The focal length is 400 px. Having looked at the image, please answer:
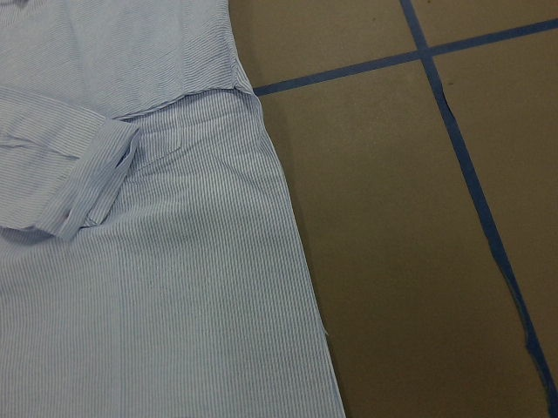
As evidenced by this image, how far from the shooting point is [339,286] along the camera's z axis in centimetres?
30.5

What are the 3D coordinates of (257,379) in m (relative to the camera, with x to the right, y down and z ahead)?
(-0.016, 0.123, 0.289)

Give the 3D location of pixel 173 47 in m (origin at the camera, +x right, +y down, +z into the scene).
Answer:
(-0.107, -0.162, 0.407)

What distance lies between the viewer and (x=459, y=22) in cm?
37.1

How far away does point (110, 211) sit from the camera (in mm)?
355

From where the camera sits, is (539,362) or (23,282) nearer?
(539,362)

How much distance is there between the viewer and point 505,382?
268mm

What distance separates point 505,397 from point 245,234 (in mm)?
214

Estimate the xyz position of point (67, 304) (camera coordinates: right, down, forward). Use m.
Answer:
(-0.173, 0.079, 0.327)

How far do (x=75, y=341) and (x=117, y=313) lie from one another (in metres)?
0.04

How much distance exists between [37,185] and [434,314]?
35.4 cm

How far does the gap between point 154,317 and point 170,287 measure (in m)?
0.03

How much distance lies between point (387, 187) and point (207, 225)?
14.9 cm

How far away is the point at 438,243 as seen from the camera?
0.31m

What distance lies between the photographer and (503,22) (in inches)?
14.37

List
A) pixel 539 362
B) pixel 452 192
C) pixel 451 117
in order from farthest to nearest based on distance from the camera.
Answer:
pixel 451 117, pixel 452 192, pixel 539 362

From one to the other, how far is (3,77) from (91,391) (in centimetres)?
33.9

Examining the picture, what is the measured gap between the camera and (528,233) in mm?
299

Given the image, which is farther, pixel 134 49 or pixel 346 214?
pixel 134 49

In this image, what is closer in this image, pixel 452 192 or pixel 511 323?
pixel 511 323

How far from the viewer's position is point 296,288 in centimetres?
30.7

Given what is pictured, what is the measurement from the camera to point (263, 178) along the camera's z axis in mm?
340

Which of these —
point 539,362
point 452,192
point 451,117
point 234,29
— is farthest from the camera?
point 234,29
